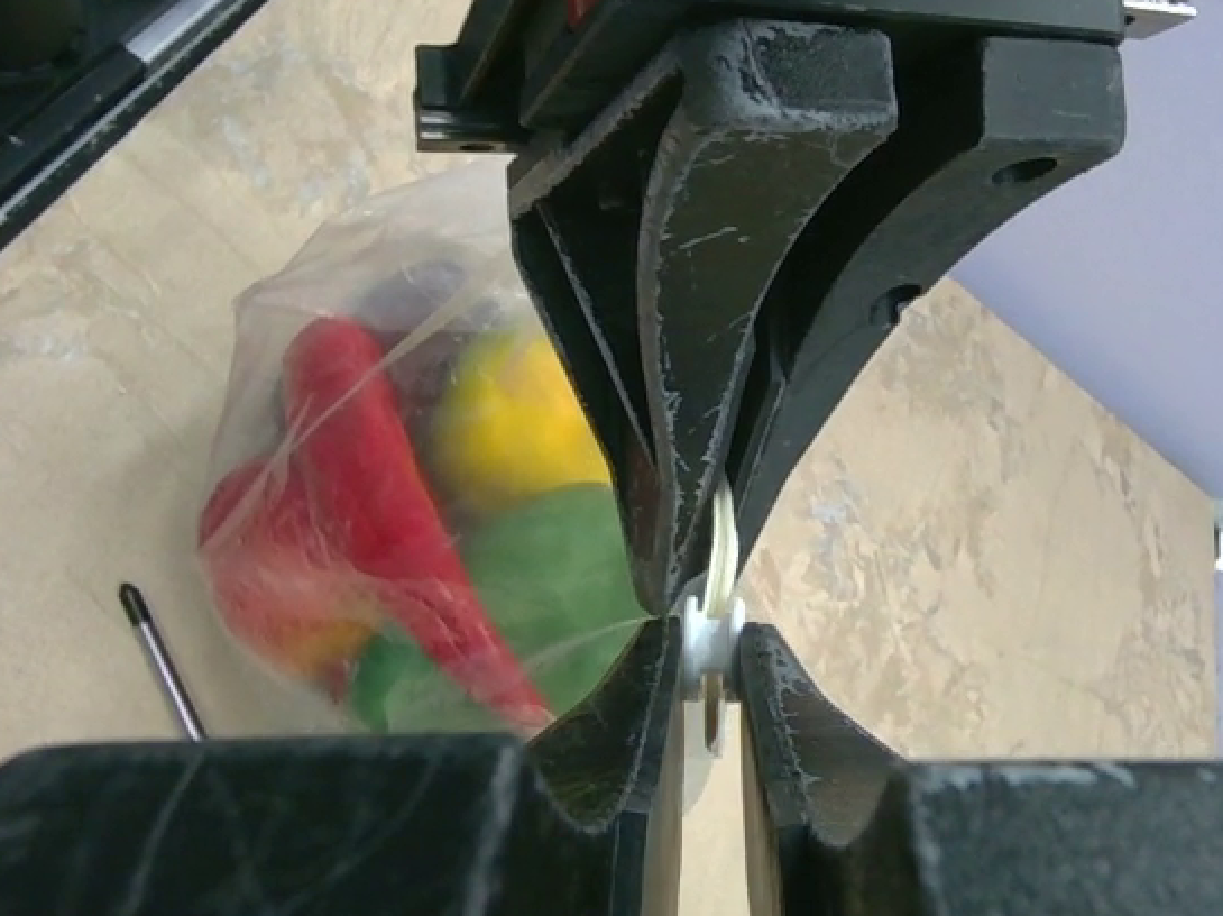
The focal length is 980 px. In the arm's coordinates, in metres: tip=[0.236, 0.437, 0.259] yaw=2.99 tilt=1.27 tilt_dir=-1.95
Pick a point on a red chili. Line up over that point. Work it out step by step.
Red chili: pixel (378, 517)
Going straight down, the gripper lands at: (284, 774)
Error right in the picture ≈ -0.016 m, ignoring height (the point only appears right of the landing spot because of the viewpoint)
Error up in the picture ≈ 0.052 m
Picture right, in the arm's axes = (cos(yaw), sin(yaw)) = (cos(2.99), sin(2.99)) = (-0.989, 0.151)
Picture up, in the arm's axes = (-sin(yaw), cos(yaw)) = (-0.151, -0.989)
Move = error right * picture right + error up * picture up = -0.016 * (-0.989, 0.151) + 0.052 * (-0.151, -0.989) = (0.008, -0.054) m
Target = tip + move = (0.236, 0.437) + (0.008, -0.054) = (0.244, 0.383) m
Distance to move = sqrt(0.008^2 + (-0.054)^2) = 0.055 m
Lined up already (within 0.02 m)? 0.055 >= 0.02, so no
